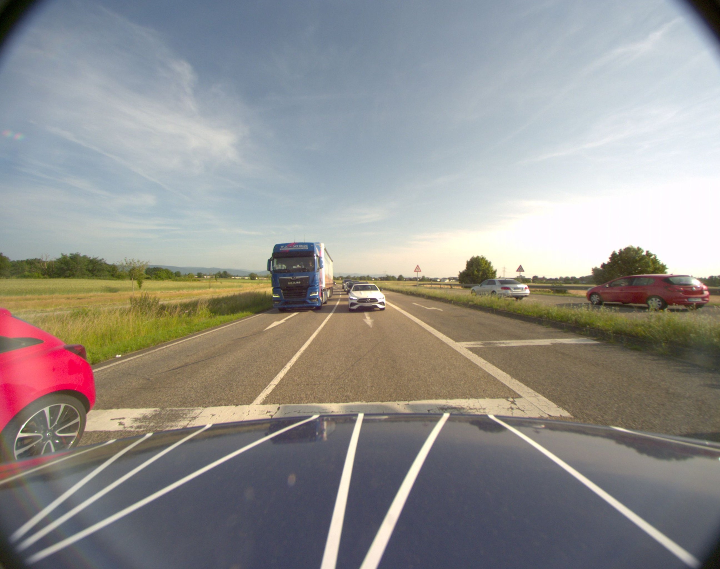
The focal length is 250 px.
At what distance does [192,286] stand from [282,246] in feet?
177

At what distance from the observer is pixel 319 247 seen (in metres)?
15.6

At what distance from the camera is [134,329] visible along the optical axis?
381 inches

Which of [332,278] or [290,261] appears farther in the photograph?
[332,278]

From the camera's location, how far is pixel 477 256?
133 ft

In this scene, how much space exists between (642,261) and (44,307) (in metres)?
51.7

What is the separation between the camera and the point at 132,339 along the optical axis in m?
8.13

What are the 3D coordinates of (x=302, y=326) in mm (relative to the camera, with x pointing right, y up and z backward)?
(-2273, -1515, -9847)

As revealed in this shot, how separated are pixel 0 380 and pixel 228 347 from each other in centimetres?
506

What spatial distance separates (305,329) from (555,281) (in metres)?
29.8

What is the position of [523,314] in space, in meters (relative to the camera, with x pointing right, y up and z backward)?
(6.13, -1.02, -9.56)

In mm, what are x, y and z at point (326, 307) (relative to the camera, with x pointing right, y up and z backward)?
(-2303, -1307, -16498)

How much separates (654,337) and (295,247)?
510 inches

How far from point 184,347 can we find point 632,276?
34.8 m

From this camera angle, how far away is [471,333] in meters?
7.61

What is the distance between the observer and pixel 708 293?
8907mm

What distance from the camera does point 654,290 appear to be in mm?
10289

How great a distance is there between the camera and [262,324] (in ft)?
34.3

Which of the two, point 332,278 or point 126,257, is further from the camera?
point 126,257

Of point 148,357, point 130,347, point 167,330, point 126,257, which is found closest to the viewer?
point 148,357

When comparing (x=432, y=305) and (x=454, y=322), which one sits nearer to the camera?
(x=454, y=322)

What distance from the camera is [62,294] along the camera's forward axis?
3548 centimetres

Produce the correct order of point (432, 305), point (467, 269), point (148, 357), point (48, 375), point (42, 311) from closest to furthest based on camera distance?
point (48, 375)
point (148, 357)
point (432, 305)
point (42, 311)
point (467, 269)
